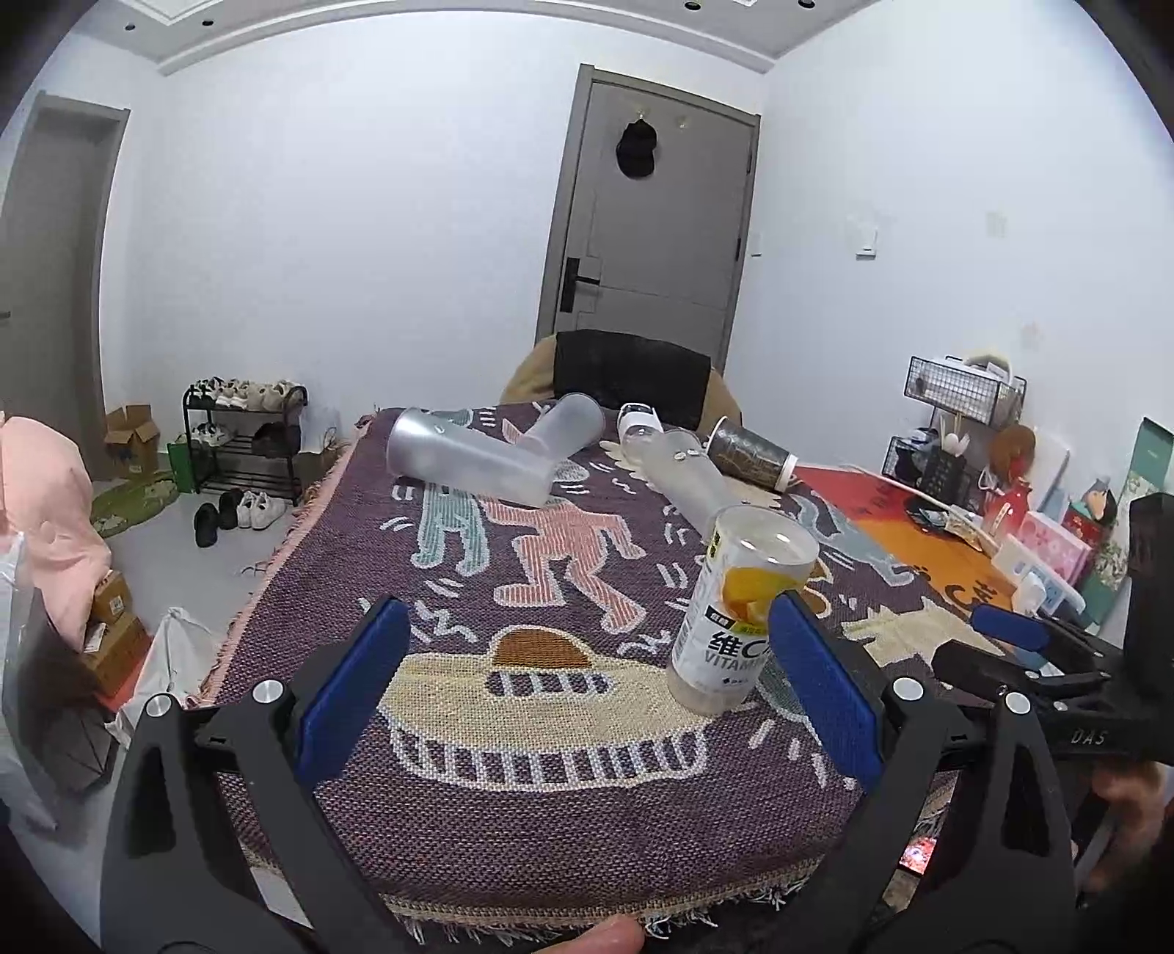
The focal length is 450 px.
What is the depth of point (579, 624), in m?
0.331
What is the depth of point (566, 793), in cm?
19.6
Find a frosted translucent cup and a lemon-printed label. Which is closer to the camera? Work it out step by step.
Frosted translucent cup: at (469, 459), depth ~ 48.8 cm
Lemon-printed label: at (741, 602), depth ~ 22.2 cm
Depths: 22.2 < 48.8
Closer to the camera: lemon-printed label
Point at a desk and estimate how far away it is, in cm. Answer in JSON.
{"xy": [513, 822], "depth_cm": 17.5}
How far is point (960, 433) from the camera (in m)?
0.650
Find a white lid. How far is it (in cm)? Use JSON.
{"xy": [767, 530], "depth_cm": 23.8}
